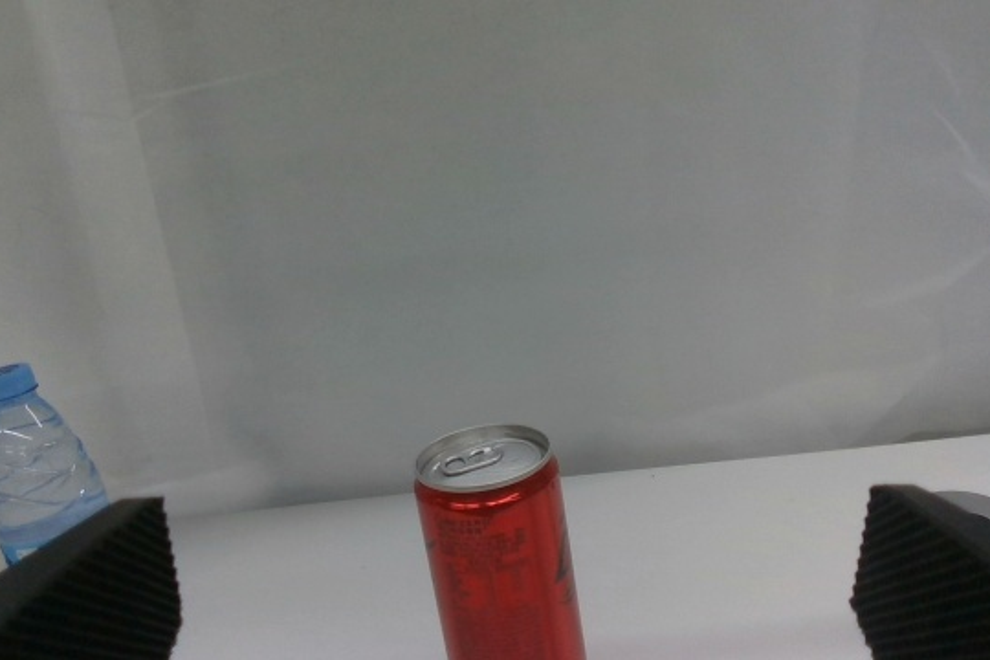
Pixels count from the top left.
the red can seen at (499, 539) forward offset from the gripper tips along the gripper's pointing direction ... 14.7 cm
